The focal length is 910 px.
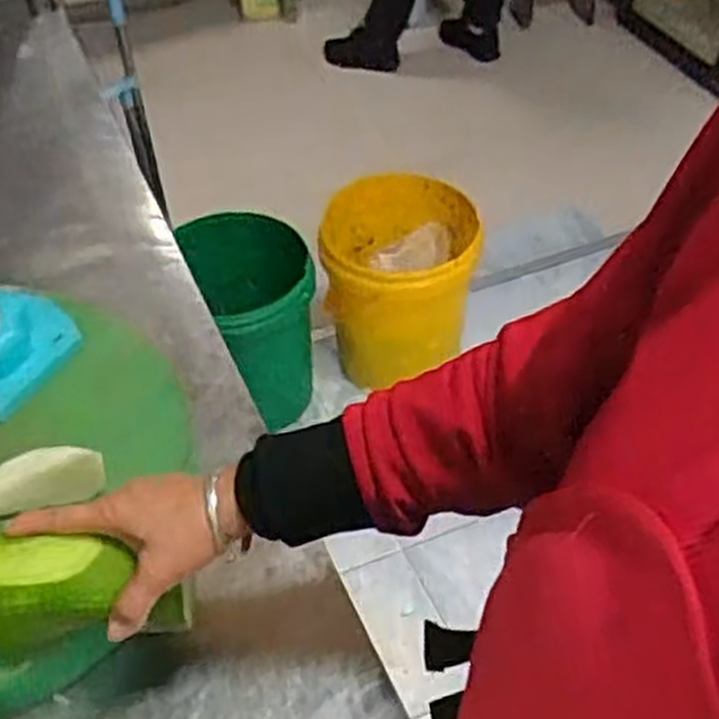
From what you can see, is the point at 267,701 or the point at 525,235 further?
the point at 525,235

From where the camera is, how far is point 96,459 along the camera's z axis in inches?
26.52

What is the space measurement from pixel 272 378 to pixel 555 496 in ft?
4.40

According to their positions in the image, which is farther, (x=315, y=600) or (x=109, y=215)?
(x=109, y=215)

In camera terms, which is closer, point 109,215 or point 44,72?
point 109,215

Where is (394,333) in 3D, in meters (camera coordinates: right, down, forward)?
(0.063, -0.043, 1.662)

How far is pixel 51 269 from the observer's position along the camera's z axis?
36.33 inches

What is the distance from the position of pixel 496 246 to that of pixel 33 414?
152.0cm

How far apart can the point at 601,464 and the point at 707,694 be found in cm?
7.6

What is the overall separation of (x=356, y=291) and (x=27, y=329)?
85.0 centimetres

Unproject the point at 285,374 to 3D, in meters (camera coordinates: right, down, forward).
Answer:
(-0.129, 0.030, 1.608)

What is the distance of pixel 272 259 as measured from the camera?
1632mm

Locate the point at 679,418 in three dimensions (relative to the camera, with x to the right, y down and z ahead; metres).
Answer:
(0.086, 0.016, 0.245)

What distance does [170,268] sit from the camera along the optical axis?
95.7 cm

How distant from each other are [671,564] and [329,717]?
0.45m

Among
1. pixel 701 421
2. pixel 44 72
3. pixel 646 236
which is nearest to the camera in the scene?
pixel 701 421

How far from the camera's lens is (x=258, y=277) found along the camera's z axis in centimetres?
160.9

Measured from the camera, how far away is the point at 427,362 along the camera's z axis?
172.2cm

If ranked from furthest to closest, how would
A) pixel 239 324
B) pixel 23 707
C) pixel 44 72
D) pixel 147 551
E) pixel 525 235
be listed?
pixel 525 235, pixel 239 324, pixel 44 72, pixel 23 707, pixel 147 551

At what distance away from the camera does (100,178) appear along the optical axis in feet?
3.52

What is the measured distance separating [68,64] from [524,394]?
1.01 metres

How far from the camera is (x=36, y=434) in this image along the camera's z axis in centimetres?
73.6

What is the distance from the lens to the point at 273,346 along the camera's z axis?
5.188 feet
